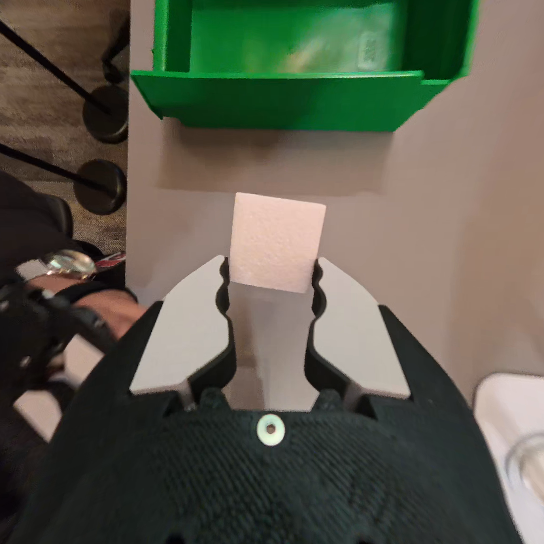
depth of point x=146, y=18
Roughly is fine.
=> 12 inches
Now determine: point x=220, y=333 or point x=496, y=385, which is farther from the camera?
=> point x=496, y=385
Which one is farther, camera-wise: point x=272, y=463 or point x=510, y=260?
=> point x=510, y=260
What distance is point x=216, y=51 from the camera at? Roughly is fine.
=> 11 inches
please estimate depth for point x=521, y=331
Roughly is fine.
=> 11 inches
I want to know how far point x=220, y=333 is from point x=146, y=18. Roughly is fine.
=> 17 inches
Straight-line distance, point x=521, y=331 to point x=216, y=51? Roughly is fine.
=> 20 inches
